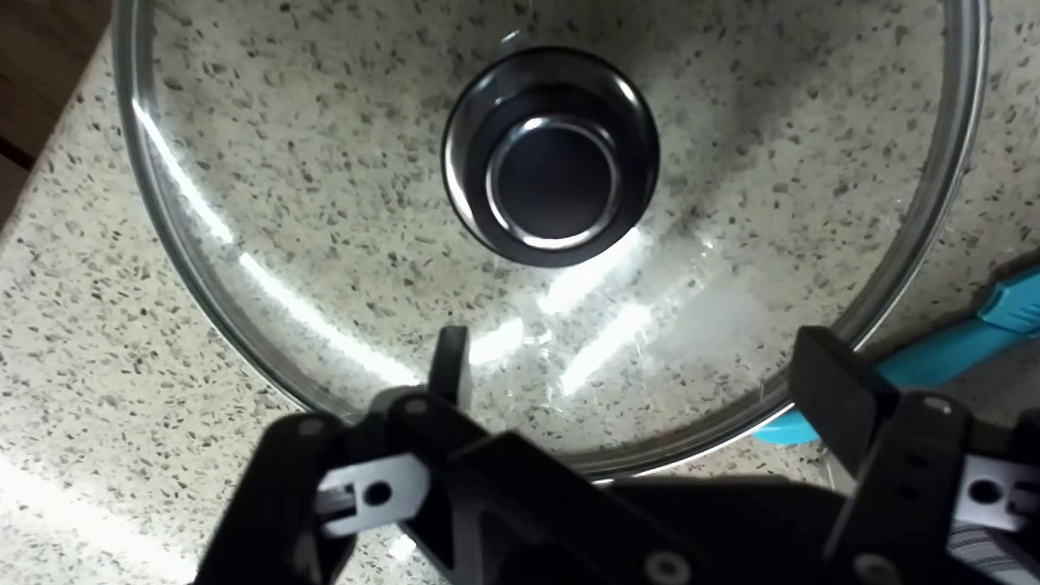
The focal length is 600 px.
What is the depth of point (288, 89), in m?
0.192
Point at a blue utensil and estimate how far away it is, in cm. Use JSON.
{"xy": [937, 358], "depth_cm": 22.0}
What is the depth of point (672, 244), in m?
0.212
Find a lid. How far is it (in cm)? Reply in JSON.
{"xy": [601, 179], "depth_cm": 14.4}
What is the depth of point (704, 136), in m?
0.197
